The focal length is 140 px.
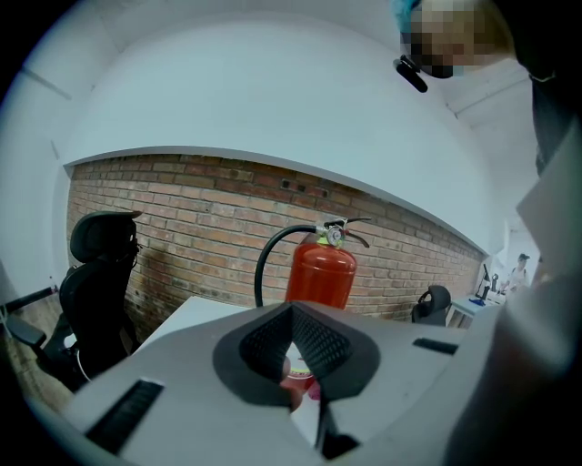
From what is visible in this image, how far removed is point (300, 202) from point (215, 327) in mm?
613

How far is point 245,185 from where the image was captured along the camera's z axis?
602 millimetres

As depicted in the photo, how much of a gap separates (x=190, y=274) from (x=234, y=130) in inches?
27.06

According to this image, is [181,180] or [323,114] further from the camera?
[181,180]

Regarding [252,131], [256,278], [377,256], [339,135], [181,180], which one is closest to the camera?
[256,278]

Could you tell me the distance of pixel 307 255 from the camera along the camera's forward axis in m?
0.23

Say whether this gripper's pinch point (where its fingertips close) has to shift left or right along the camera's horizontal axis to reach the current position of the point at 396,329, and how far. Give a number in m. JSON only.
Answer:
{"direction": "right", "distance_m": 0.050}

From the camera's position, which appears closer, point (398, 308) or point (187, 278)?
point (187, 278)

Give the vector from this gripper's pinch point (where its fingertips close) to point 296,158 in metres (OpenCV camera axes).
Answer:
(0.019, -0.332, 0.366)

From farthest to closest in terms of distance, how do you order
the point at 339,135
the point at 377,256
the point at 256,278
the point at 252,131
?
the point at 377,256, the point at 339,135, the point at 252,131, the point at 256,278

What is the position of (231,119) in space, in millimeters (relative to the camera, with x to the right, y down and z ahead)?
(-231, -450, 427)

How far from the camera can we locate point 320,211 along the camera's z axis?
65.0cm

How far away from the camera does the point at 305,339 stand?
0.283 ft

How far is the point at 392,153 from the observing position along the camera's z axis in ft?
1.70

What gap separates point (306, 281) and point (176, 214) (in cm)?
70.6

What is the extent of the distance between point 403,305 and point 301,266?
1075 millimetres

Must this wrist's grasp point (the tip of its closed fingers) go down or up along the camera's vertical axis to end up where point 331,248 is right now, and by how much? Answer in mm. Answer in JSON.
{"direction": "up", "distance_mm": 25}

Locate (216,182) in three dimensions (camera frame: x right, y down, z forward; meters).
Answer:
(-0.345, -0.241, 0.585)

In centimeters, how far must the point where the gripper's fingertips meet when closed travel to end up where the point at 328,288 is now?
12.8

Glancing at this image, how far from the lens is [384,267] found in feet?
2.35

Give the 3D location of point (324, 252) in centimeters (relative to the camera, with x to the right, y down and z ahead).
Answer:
(6.0, 3.4, 23.5)

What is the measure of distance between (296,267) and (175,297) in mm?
784

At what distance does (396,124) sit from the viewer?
510 mm

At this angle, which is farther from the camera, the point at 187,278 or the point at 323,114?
the point at 187,278

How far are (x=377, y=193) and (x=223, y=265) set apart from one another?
0.82 m

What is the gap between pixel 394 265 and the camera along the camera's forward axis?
28.55 inches

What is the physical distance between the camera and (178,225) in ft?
1.88
